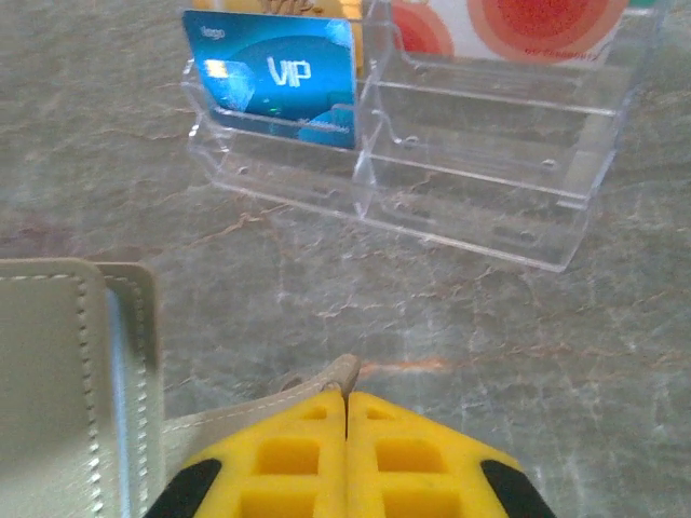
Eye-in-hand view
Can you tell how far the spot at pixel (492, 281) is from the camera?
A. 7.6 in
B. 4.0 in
A. 7.6 in
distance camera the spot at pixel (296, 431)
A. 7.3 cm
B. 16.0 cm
A. 7.3 cm
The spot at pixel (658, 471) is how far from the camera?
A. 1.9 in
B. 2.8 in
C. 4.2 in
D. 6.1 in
D. 6.1 in
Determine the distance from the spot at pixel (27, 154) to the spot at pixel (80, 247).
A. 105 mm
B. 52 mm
A. 105 mm
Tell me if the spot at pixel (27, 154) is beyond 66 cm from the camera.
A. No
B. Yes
A. No
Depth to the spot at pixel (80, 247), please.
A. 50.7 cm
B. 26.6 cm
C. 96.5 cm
B. 26.6 cm
